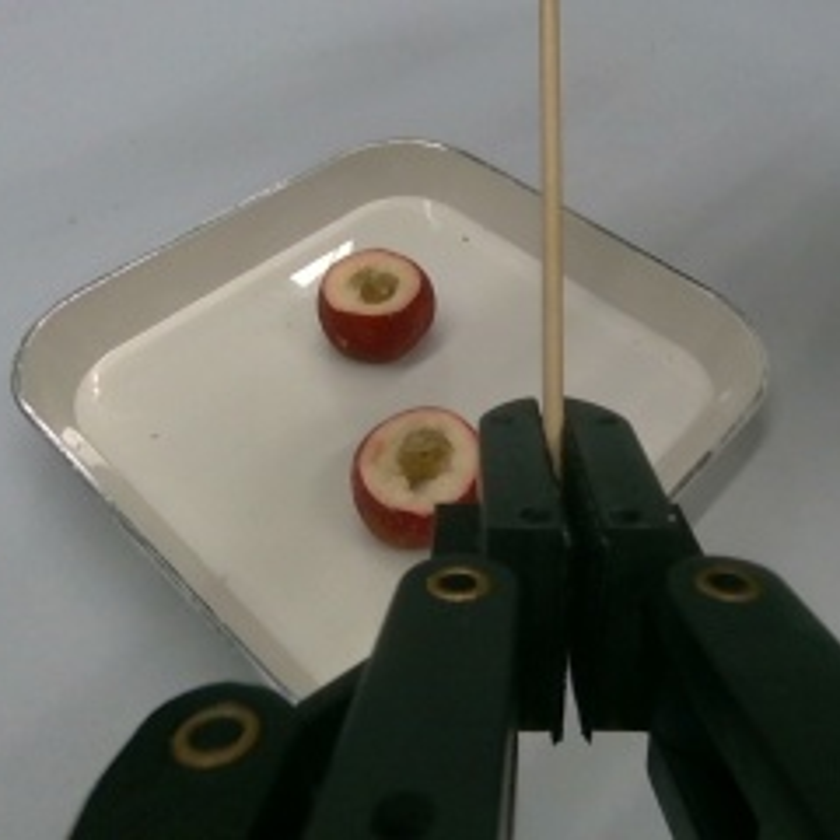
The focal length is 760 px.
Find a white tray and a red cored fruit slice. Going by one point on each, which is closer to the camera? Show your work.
White tray: at (187, 390), depth ≈ 20.1 cm
Red cored fruit slice: at (414, 463), depth ≈ 16.9 cm
Depths: 16.9 < 20.1
Closer to the camera: red cored fruit slice
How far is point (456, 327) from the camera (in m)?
0.22
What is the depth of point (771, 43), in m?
0.34
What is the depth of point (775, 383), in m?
0.21
